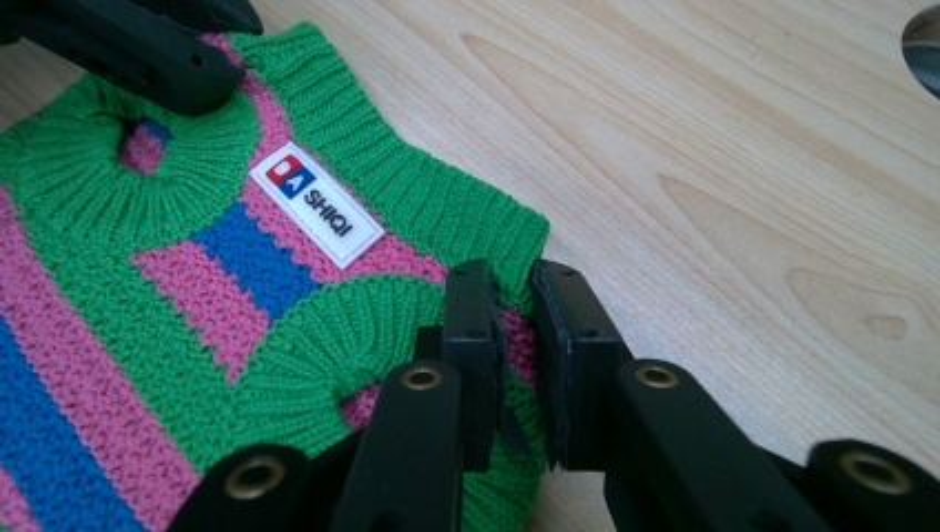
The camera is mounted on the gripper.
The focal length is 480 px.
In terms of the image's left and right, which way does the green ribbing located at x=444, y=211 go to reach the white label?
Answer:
Left.
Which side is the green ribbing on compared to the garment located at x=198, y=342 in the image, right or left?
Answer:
Right.
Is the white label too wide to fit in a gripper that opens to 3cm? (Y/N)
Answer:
N.
